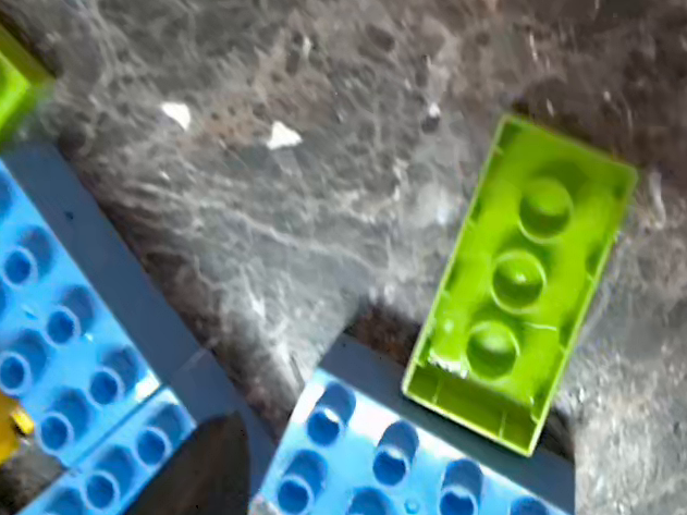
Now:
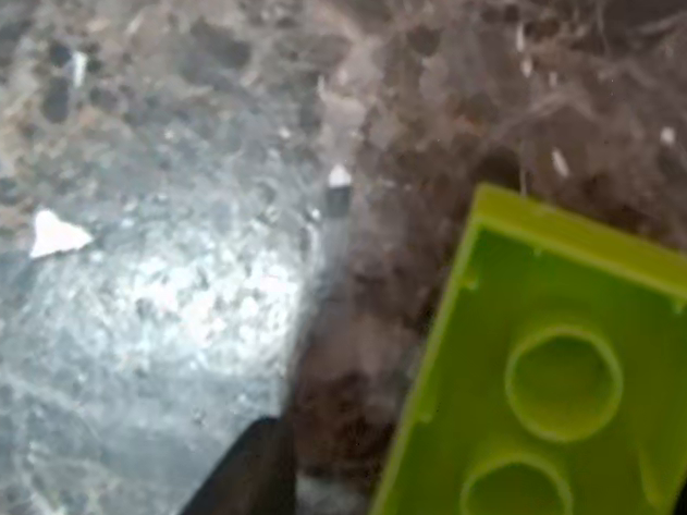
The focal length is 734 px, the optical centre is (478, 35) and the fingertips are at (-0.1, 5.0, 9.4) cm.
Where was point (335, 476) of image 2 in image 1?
[419, 285]
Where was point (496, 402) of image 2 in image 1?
[510, 223]
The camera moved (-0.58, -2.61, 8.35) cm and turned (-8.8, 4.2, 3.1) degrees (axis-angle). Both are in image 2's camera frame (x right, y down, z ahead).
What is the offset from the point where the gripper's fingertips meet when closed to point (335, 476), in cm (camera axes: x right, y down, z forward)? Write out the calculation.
In image 1: (419, 285)
Lens distortion: small
Without the rotation = (419, 285) rotated by (8.8, -4.2, -3.1) degrees = (378, 170)
Parallax in y = 170 − 476 = -306 px
Pixels from centre = 170 − 35 = 135 px
Depth = (focal length × move down − pixels from centre × move ahead) / parallax = (734 × (-2.61) − 135 × 8.35) / (-306) = (-1915.74 − 1127.25) / (-306) = -3042.99 / (-306) = 9.9 cm
Right of the camera ≈ -1.9 cm
Down from the camera ≈ 5.6 cm
From the fingertips = (right, down, depth) − fingertips = (-1.9, 5.6, 9.9) − (-0.1, 5.0, 9.4) = (-1.8, 0.6, 0.5) cm
Between the fingers? yes
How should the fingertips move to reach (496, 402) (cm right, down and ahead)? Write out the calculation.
In image 1: (510, 223)
Lens distortion: small
Without the rotation = (510, 223) rotated by (8.8, -4.2, -3.1) degrees = (463, 106)
Parallax in y = 106 − 402 = -296 px
Pixels from centre = 106 − 35 = 71 px
Depth = (focal length × move down − pixels from centre × move ahead) / parallax = (734 × (-2.61) − 71 × 8.35) / (-296) = (-1915.74 − 592.85) / (-296) = -2508.59 / (-296) = 8.5 cm
Right of the camera ≈ 0.2 cm
Down from the camera ≈ 4.0 cm
From the fingertips = (right, down, depth) − fingertips = (0.2, 4.0, 8.5) − (-0.1, 5.0, 9.4) = (0.3, -1.0, -0.9) cm
Between the fingers? maybe
